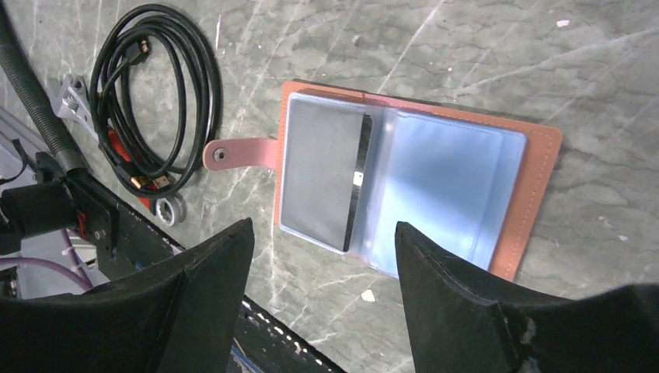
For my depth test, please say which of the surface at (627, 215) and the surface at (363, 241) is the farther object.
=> The surface at (363, 241) is more distant.
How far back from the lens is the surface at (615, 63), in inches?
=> It's about 5.3 inches away.
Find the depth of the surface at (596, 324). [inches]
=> Depth: 1.5 inches.
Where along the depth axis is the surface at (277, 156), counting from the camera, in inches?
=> Close to 9.4 inches.
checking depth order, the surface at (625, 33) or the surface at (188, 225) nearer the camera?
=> The surface at (625, 33) is nearer.
